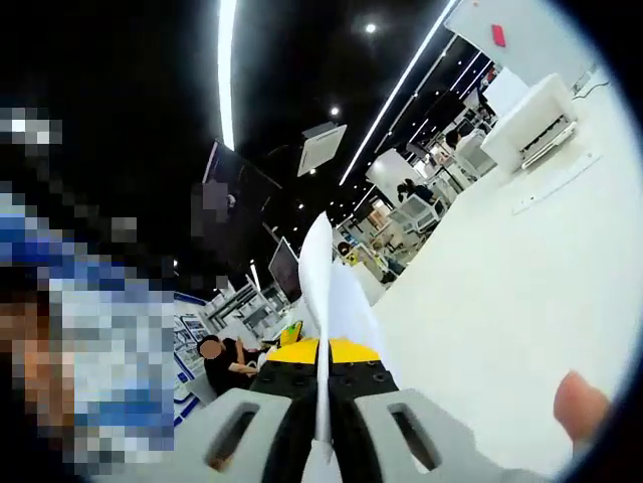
Quick one: the point at (437, 311) nearer the lens than the point at (227, 98)? Return JSON.
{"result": true}
Distance, the point at (426, 231) to the point at (460, 212)? [m] Return JSON.
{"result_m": 2.88}
The point at (409, 87) or the point at (359, 87), farther from camera? Return JSON.
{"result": "point at (409, 87)"}
From the camera, how far is the point at (460, 212)? [m] Return JSON.
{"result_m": 0.70}
closer to camera: the point at (426, 231) or the point at (443, 408)? Return JSON.
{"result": "point at (443, 408)"}
Based on this photo, what's the distance between the point at (227, 98) and the point at (437, 311)? [m] Return JSON.
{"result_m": 2.06}
